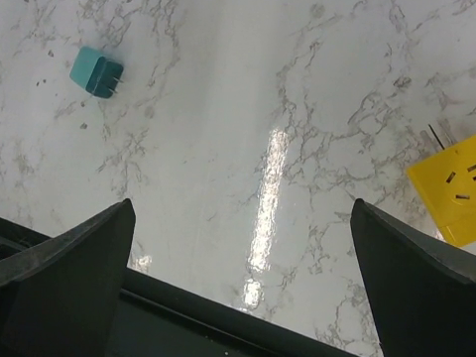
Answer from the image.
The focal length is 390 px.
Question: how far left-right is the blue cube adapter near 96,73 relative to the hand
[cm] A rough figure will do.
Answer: Left 15 cm.

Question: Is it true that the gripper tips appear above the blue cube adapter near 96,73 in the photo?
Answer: No.

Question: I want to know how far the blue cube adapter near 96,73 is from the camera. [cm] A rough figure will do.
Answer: 40 cm.

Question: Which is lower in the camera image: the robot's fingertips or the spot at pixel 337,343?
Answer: The spot at pixel 337,343.

